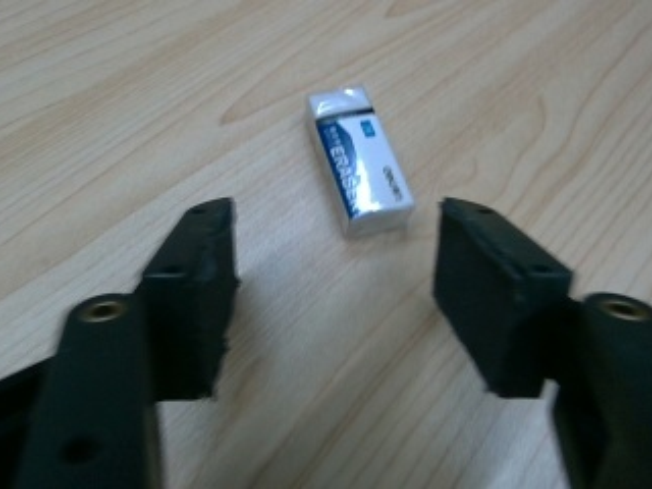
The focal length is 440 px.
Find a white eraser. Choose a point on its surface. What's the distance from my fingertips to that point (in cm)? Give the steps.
Where the fingertips would meet: at (327, 225), depth ~ 10.8 cm
White eraser: at (351, 143), depth ~ 12.2 cm
Ahead = object depth - fingertip depth = 12.2 - 10.8 = 1.4 cm
Right of the fingertips ~ 0.7 cm
Down from the fingertips ~ -2.3 cm
Distance = sqrt(ahead**2 + right**2 + down**2) = sqrt(1.4**2 + 0.7**2 + (-2.3)**2) = 2.8 cm
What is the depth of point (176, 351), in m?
0.075
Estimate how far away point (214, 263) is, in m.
0.083
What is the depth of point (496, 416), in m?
0.101
